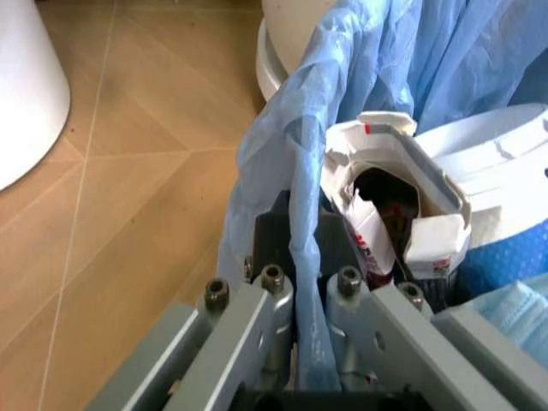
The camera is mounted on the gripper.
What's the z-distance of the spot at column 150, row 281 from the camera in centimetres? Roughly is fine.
45 centimeters

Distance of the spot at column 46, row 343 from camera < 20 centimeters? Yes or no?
no

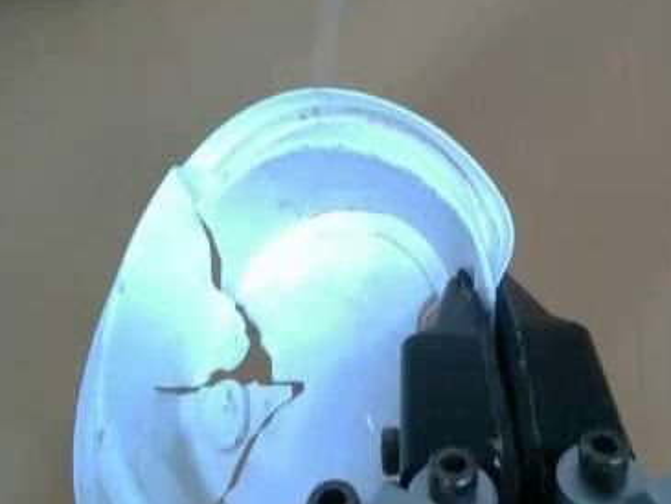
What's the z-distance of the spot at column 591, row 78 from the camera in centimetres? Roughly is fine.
31 centimeters

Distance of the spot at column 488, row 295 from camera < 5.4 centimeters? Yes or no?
no

